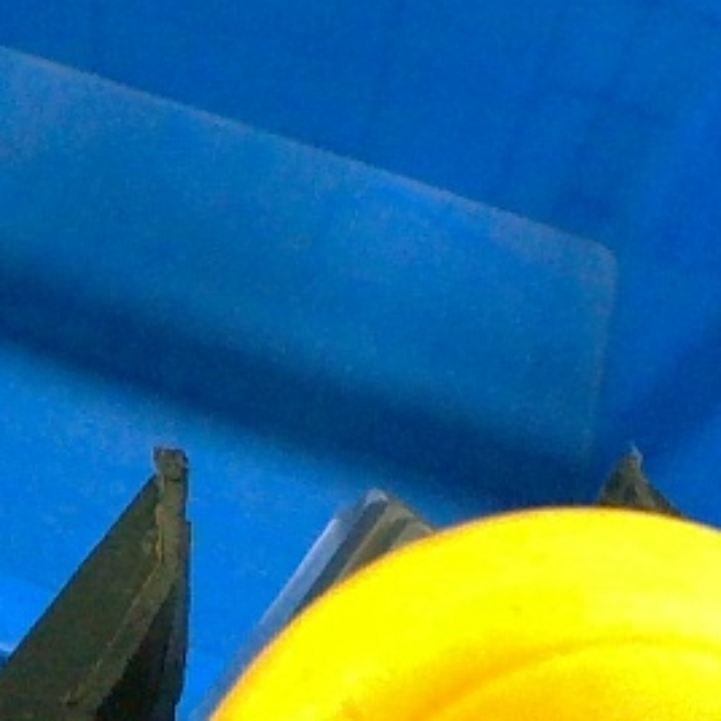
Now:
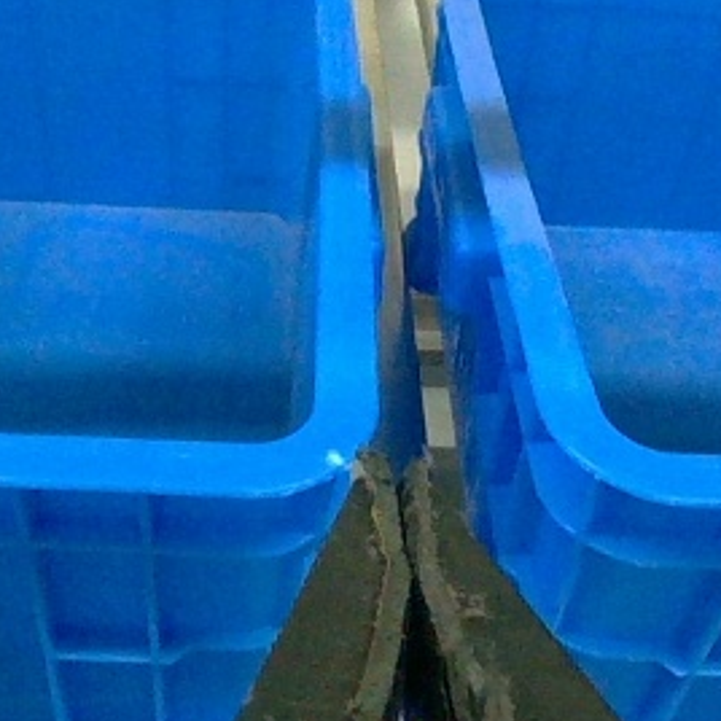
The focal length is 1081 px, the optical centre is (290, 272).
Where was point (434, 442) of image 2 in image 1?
out of view
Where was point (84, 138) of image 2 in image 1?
[421, 108]
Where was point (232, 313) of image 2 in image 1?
[535, 357]
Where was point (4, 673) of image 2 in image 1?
out of view
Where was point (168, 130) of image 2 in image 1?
[518, 126]
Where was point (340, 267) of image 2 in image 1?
out of view
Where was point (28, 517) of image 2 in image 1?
out of view
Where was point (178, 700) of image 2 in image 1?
out of view
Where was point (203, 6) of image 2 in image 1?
[614, 11]
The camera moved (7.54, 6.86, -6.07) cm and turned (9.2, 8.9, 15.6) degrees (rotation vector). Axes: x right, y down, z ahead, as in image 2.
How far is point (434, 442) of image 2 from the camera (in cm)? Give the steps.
Match in image 1: out of view, so can't triangulate
Estimated depth ≈ 45.1 cm
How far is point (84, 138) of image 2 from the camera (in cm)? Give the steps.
Match in image 1: (421, 108)
Lens distortion: small
Without the rotation = (421, 108) rotated by (-9.2, -8.9, -15.6) degrees = (229, 275)
Shift in x = 229 − 84 = 145 px
Pixels from centre = 229 − 290 = -61 px
Depth = (focal length × move right − pixels from centre × move ahead) / shift = (1081 × 7.54 − (-61) × (-6.07)) / 145 = (8150.74 − 370.27) / 145 = 7780.47 / 145 = 53.7 cm
